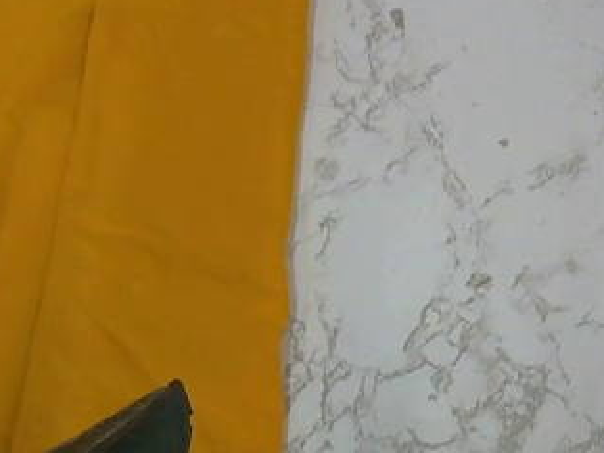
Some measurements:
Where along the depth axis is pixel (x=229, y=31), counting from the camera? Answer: 0.407 metres from the camera.
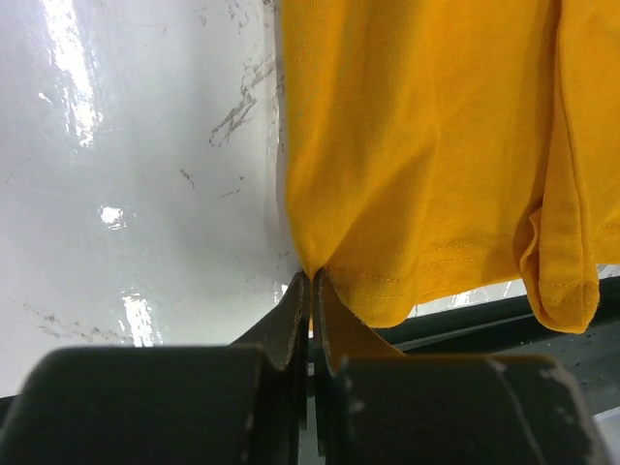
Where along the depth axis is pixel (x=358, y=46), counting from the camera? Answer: 0.110 metres from the camera.
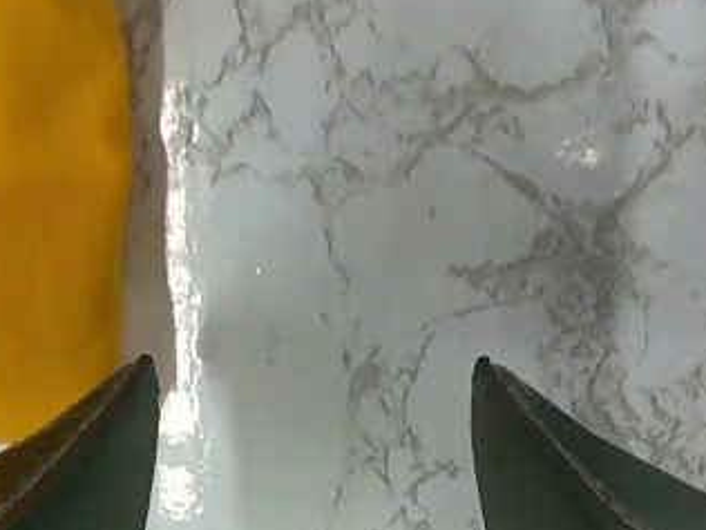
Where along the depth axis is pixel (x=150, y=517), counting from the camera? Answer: 0.176 metres from the camera.
